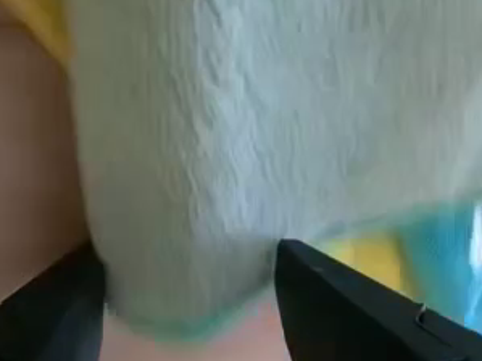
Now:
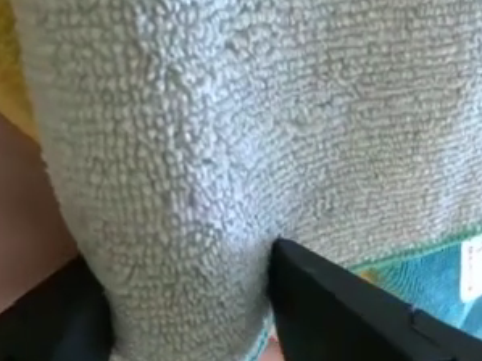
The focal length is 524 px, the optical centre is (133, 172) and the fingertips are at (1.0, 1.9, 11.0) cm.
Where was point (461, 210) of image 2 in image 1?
[479, 172]
